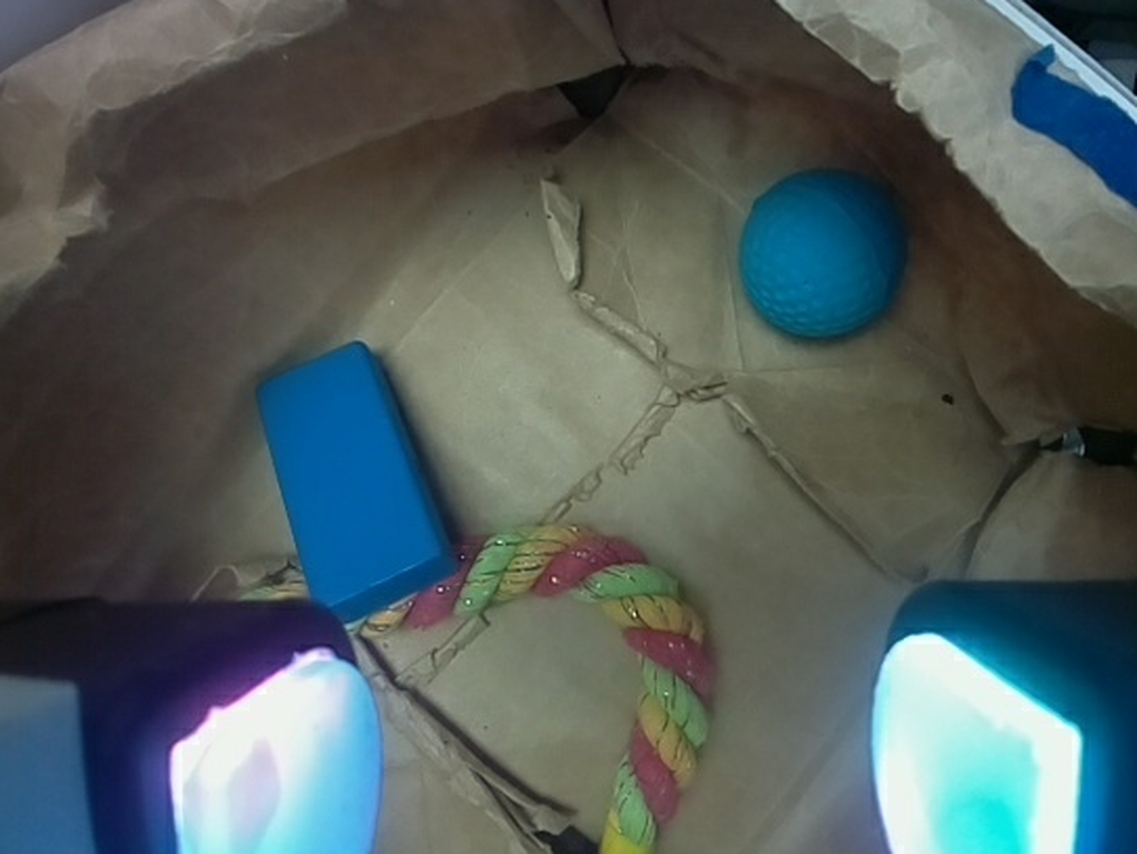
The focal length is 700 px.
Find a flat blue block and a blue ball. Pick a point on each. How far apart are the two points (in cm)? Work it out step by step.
Flat blue block: at (349, 479), depth ≈ 15.4 cm
Blue ball: at (825, 257), depth ≈ 15.7 cm
Offset across the image ≈ 11.9 cm
Depth offset = 15.7 − 15.4 = 0.3 cm
Straight-line distance = √(offset across the image² + depth offset²) = √(11.9² + 0.3²) = 11.9 cm
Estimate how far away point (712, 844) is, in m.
0.168
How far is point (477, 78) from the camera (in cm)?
13.3
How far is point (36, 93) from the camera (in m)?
0.089
